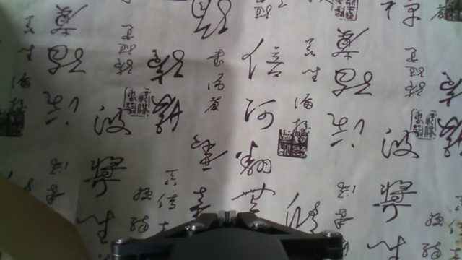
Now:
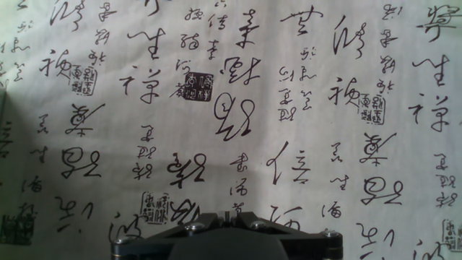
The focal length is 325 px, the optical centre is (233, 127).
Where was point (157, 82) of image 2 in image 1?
out of view
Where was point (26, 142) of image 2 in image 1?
[14, 42]
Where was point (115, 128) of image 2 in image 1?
[97, 27]
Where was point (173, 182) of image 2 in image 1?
[153, 78]
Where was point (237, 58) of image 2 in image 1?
out of view
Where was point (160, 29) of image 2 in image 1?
out of view
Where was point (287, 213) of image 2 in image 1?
[261, 105]
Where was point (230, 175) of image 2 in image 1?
[207, 71]
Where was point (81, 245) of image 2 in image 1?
[68, 135]
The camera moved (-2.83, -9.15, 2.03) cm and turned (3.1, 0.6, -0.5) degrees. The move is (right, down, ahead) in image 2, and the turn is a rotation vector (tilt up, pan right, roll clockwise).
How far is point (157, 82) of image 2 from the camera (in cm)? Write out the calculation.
In image 1: out of view, so can't triangulate
Depth by eye ~ 34.8 cm
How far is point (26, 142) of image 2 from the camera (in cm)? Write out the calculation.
In image 1: (14, 42)
Lens distortion: small
Corrected for the turn = (14, 42) rotated by (-3.1, -0.6, 0.5) degrees = (13, 58)
Parallax in y = 58 - 142 = -84 px
Pixels from centre = 58 - 127 = -69 px
Depth = (focal length * move down - pixels from centre * move ahead) / parallax = (325 * (-9.15) - (-69) * 2.03) / (-84) = (-2973.75 - (-140.07)) / (-84) = -2833.68 / (-84) = 33.7 cm
